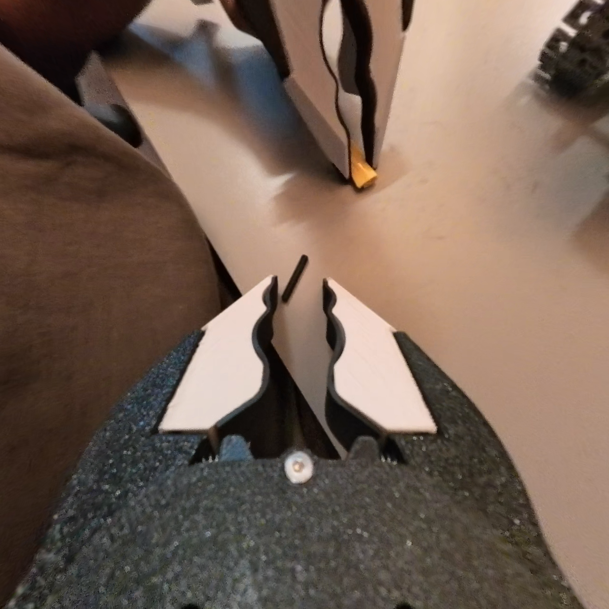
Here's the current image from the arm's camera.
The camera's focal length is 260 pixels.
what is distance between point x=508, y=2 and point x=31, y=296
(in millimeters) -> 360 mm
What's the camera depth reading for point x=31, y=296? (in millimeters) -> 68 mm
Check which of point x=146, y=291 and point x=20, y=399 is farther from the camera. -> point x=146, y=291
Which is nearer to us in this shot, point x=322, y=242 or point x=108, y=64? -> point x=322, y=242
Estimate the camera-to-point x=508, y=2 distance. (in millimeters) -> 203 mm
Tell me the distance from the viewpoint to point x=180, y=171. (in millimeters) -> 188 mm
